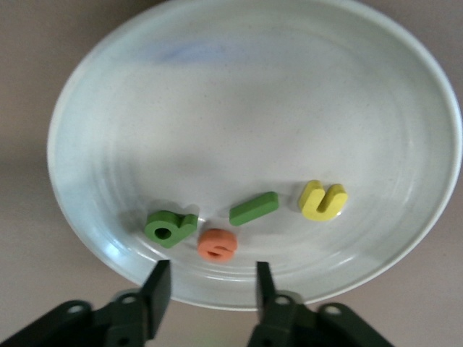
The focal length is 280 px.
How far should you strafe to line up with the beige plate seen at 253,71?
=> right: 2.0 cm
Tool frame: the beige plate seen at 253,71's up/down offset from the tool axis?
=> up: 11.0 cm
